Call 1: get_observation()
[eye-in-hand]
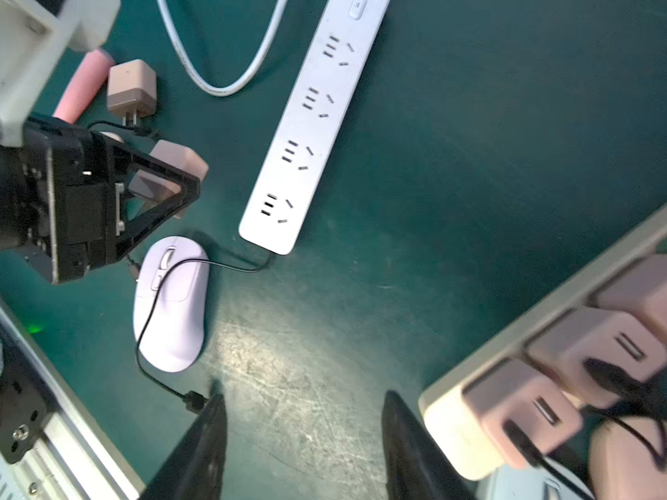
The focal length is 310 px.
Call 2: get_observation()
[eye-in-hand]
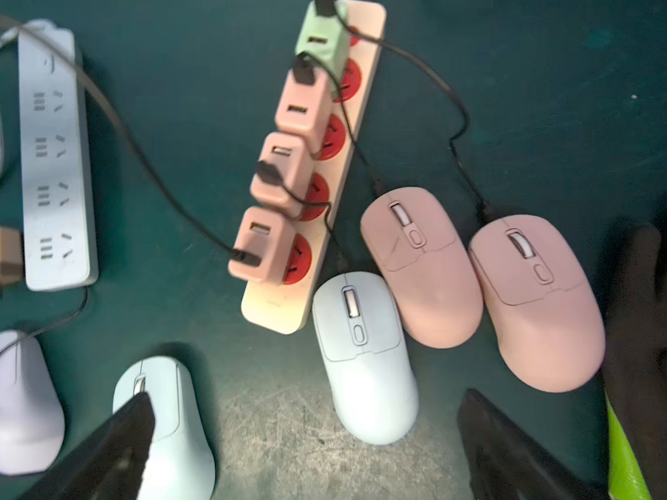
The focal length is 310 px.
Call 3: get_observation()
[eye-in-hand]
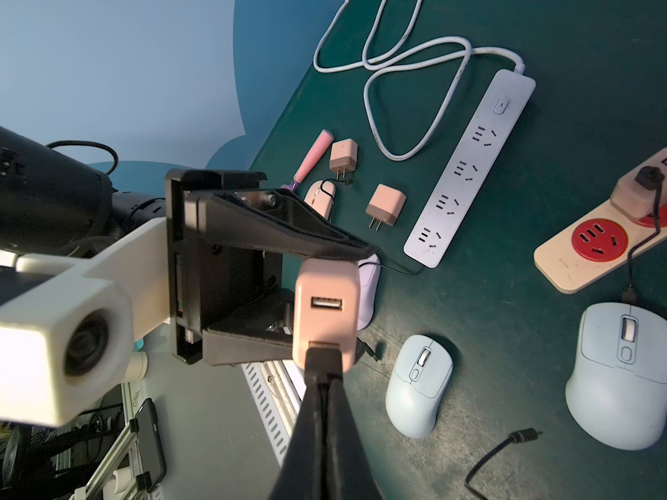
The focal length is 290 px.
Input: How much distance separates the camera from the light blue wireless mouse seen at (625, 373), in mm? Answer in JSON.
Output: {"value_mm": 229}
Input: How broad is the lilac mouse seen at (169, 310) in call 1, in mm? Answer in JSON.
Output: {"value_mm": 61}
